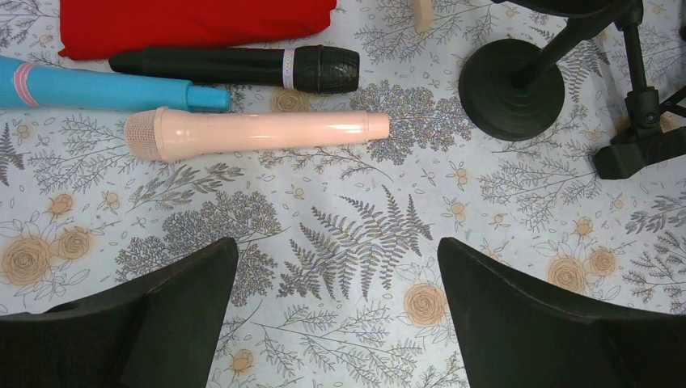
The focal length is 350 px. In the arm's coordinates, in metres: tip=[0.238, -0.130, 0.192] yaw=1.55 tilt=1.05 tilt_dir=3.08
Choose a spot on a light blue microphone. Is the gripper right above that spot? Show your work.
Light blue microphone: pixel (34, 85)
Where the gripper would land: (326, 251)
Offset right in the image: about -0.256 m
Offset up in the image: about 0.140 m
Image right, in the arm's axes = (cos(yaw), sin(yaw)) = (cos(1.55), sin(1.55)) = (0.021, 1.000)
Image up, in the arm's axes = (-sin(yaw), cos(yaw)) = (-1.000, 0.021)
Move = offset right * image right + offset up * image up = -0.256 * (0.021, 1.000) + 0.140 * (-1.000, 0.021) = (-0.145, -0.253) m
Target = tip + move = (0.238, -0.130) + (-0.145, -0.253) = (0.093, -0.383) m
Distance to move = sqrt((-0.145)^2 + (-0.253)^2) = 0.292 m
Lined up (within 0.02 m)? 0.292 >= 0.02, so no
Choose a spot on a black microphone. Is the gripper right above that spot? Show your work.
Black microphone: pixel (315, 69)
Where the gripper would land: (326, 251)
Offset right in the image: about -0.013 m
Offset up in the image: about 0.162 m
Image right, in the arm's axes = (cos(yaw), sin(yaw)) = (cos(1.55), sin(1.55)) = (0.021, 1.000)
Image up, in the arm's axes = (-sin(yaw), cos(yaw)) = (-1.000, 0.021)
Move = offset right * image right + offset up * image up = -0.013 * (0.021, 1.000) + 0.162 * (-1.000, 0.021) = (-0.162, -0.010) m
Target = tip + move = (0.238, -0.130) + (-0.162, -0.010) = (0.076, -0.140) m
Distance to move = sqrt((-0.162)^2 + (-0.010)^2) = 0.162 m
Lined up (within 0.02 m)? 0.162 >= 0.02, so no
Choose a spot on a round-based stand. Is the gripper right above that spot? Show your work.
Round-based stand: pixel (513, 112)
Where the gripper would land: (326, 251)
Offset right in the image: about 0.184 m
Offset up in the image: about 0.138 m
Image right, in the arm's axes = (cos(yaw), sin(yaw)) = (cos(1.55), sin(1.55)) = (0.021, 1.000)
Image up, in the arm's axes = (-sin(yaw), cos(yaw)) = (-1.000, 0.021)
Move = offset right * image right + offset up * image up = 0.184 * (0.021, 1.000) + 0.138 * (-1.000, 0.021) = (-0.134, 0.187) m
Target = tip + move = (0.238, -0.130) + (-0.134, 0.187) = (0.104, 0.057) m
Distance to move = sqrt((-0.134)^2 + 0.187^2) = 0.230 m
Lined up (within 0.02 m)? 0.230 >= 0.02, so no
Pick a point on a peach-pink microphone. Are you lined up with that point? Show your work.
Peach-pink microphone: pixel (170, 135)
Where the gripper would land: (326, 251)
Offset right in the image: about -0.134 m
Offset up in the image: about 0.094 m
Image right, in the arm's axes = (cos(yaw), sin(yaw)) = (cos(1.55), sin(1.55)) = (0.021, 1.000)
Image up, in the arm's axes = (-sin(yaw), cos(yaw)) = (-1.000, 0.021)
Move = offset right * image right + offset up * image up = -0.134 * (0.021, 1.000) + 0.094 * (-1.000, 0.021) = (-0.097, -0.132) m
Target = tip + move = (0.238, -0.130) + (-0.097, -0.132) = (0.141, -0.262) m
Distance to move = sqrt((-0.097)^2 + (-0.132)^2) = 0.164 m
Lined up (within 0.02 m)? 0.164 >= 0.02, so no
